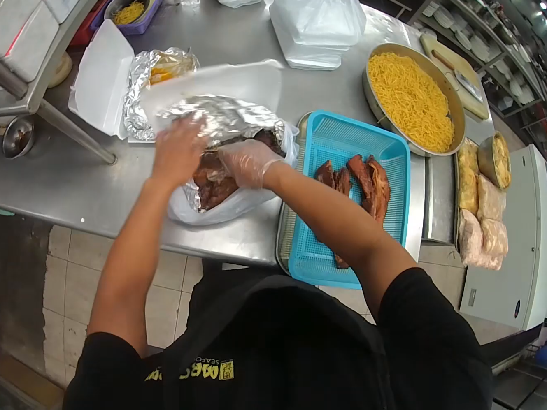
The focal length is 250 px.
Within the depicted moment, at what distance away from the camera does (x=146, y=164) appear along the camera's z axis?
0.579 meters

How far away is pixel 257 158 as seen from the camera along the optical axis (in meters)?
0.466

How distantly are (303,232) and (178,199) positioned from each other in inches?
11.11

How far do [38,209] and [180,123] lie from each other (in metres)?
0.502

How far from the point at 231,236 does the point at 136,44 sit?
28.22 inches

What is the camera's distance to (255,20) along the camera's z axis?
71.6 centimetres

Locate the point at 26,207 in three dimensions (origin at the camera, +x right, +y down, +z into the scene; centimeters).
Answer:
(-71.6, -0.6, 47.7)

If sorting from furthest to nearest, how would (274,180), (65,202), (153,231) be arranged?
(65,202) → (274,180) → (153,231)

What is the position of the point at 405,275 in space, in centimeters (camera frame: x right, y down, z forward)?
(16.8, 8.2, 27.7)

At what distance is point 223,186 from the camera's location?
55.4cm

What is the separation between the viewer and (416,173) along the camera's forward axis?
0.756 meters

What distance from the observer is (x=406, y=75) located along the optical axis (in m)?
0.750

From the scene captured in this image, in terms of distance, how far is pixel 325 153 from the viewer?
0.668 meters

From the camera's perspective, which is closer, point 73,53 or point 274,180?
point 274,180

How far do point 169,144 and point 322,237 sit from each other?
32.7 cm

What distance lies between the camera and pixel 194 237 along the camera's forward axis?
1.961 ft

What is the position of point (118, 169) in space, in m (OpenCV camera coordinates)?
(-0.396, -0.099, 0.563)

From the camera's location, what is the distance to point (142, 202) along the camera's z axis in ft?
1.281

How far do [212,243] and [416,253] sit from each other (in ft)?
2.041

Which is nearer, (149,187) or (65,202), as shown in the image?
(149,187)

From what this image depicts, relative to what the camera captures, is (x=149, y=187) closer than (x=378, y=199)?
Yes

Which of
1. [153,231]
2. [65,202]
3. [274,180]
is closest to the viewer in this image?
[153,231]

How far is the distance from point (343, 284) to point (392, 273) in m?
0.267
